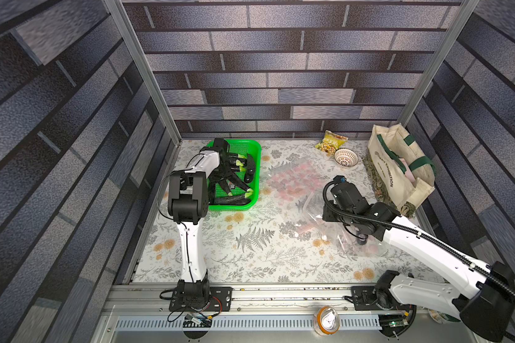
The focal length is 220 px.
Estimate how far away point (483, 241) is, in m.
0.724
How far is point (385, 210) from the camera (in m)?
0.553
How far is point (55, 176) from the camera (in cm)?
56.7
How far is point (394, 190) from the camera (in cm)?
87.8
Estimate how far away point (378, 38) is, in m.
0.879
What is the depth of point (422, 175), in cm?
87.2
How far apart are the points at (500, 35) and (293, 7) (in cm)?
64.0
